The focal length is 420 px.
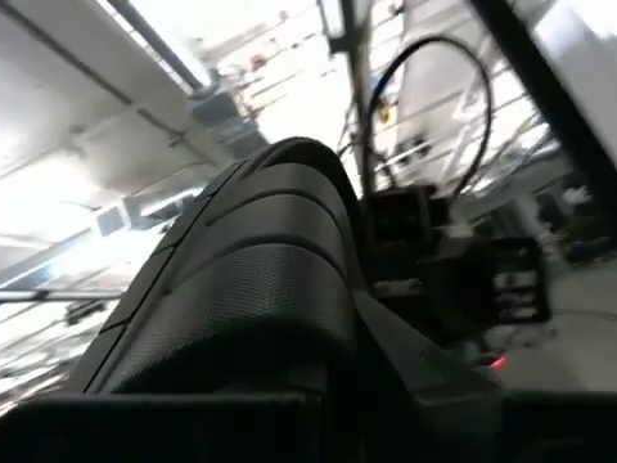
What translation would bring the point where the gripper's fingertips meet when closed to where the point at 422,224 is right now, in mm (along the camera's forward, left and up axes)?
(200, -76, 25)

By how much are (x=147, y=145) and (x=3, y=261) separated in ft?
6.258

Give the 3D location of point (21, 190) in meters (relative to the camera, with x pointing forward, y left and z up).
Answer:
(3.156, 2.229, 0.315)

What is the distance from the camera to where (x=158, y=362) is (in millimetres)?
71

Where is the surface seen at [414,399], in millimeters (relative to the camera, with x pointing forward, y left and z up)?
(57, -14, -23)

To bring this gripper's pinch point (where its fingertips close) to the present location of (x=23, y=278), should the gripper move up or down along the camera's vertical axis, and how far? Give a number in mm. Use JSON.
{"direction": "down", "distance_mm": 399}

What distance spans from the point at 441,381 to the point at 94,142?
3.466 meters

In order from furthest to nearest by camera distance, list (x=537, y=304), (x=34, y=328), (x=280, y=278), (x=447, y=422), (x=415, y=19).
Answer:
(x=34, y=328)
(x=415, y=19)
(x=537, y=304)
(x=280, y=278)
(x=447, y=422)

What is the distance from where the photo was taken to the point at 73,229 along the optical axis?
3.894 metres

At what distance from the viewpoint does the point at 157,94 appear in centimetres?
291.0

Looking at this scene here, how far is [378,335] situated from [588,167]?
0.551 m

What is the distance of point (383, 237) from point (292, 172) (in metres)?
0.201

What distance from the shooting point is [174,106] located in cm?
310.3

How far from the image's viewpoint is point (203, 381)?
0.236 ft

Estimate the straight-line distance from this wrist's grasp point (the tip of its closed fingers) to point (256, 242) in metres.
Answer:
0.030

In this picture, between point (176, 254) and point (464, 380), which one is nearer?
point (464, 380)

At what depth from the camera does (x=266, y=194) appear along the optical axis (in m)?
0.116

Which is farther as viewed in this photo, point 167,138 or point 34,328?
point 34,328

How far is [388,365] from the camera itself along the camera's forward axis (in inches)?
2.63

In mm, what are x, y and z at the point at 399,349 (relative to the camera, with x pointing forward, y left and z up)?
(72, -16, -20)

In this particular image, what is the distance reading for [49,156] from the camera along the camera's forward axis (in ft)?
9.712

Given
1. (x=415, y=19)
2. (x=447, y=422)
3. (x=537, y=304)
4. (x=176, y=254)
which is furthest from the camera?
(x=415, y=19)

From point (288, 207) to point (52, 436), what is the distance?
8.0cm

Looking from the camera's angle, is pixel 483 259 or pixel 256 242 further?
pixel 483 259

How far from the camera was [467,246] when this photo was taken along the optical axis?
26.5 centimetres

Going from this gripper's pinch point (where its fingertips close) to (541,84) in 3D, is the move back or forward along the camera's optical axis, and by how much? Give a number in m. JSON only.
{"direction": "forward", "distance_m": 0.424}

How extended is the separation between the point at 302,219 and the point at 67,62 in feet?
9.413
